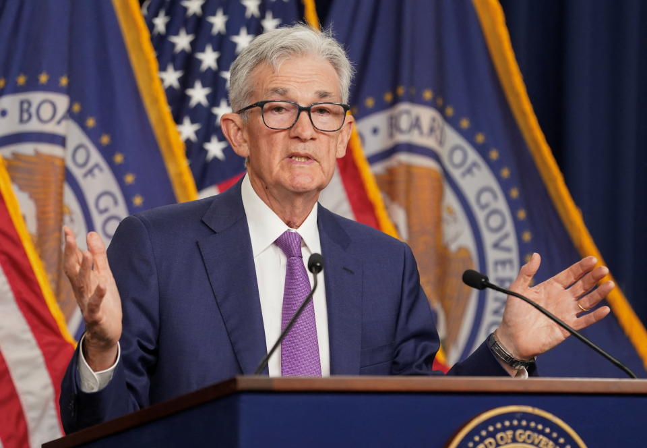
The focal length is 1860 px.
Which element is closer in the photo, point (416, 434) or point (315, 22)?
point (416, 434)

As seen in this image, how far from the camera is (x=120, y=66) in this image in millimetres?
7727

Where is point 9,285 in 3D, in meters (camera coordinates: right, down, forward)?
(-1.16, 0.23, 6.88)

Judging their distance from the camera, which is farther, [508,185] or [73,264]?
[508,185]

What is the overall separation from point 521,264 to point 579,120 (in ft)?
2.71

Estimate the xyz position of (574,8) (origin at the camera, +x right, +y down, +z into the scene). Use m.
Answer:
(1.16, -1.00, 8.62)

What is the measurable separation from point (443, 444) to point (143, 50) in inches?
199

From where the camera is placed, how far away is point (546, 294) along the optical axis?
14.4 ft

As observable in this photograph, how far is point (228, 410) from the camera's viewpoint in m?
2.72

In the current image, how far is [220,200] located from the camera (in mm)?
5031

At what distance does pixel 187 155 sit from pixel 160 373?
11.5 feet

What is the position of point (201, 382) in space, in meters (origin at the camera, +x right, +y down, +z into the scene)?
(-0.29, 0.37, 4.41)

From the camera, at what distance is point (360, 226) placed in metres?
5.43

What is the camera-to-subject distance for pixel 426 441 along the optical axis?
9.43 feet

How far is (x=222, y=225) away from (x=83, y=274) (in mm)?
1410

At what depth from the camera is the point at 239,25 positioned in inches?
316

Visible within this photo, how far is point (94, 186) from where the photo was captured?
24.6 ft

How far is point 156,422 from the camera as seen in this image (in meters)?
3.07

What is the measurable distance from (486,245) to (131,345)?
13.2 ft

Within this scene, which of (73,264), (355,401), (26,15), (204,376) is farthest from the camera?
(26,15)

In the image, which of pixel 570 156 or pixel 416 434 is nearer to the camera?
pixel 416 434

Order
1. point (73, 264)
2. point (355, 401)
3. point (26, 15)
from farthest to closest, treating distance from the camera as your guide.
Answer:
point (26, 15)
point (73, 264)
point (355, 401)

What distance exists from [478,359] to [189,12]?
3973 millimetres
